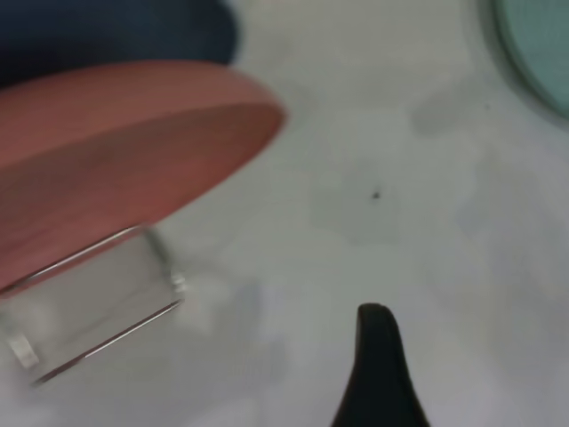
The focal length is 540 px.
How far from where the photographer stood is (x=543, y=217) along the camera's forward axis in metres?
0.42

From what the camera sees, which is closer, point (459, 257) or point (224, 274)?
point (224, 274)

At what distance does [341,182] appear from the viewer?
36.9 centimetres

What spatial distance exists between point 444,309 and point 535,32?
23.2 cm

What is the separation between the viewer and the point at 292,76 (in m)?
0.37

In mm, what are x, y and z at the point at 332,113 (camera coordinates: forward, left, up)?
(373, -28, 73)

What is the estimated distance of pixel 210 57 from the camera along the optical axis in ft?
1.15

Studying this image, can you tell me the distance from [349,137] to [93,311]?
0.20 metres

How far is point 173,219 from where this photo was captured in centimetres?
32.9

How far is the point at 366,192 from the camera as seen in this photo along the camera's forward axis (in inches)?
14.72

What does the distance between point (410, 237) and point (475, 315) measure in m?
0.07

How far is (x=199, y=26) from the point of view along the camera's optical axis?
35.0 cm

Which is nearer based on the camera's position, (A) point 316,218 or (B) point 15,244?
(B) point 15,244

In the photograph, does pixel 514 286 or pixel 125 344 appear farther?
pixel 514 286

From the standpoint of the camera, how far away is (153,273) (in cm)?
32.1

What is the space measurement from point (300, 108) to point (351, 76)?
0.155 ft

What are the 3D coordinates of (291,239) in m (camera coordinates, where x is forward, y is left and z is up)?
(0.352, 0.000, -0.013)

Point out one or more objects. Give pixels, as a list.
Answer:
- pink plate [116, 141]
- rack wire [172, 285]
